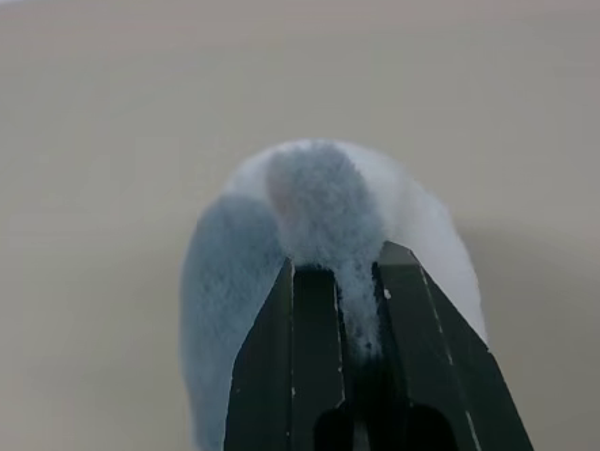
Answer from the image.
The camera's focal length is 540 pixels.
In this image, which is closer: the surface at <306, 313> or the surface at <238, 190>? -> surface at <306, 313>
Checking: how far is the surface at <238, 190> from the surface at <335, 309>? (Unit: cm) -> 3.7
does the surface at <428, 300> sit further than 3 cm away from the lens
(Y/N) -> Y.
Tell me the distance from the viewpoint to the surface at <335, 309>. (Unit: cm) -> 7.1
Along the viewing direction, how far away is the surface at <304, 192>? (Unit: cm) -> 8.2
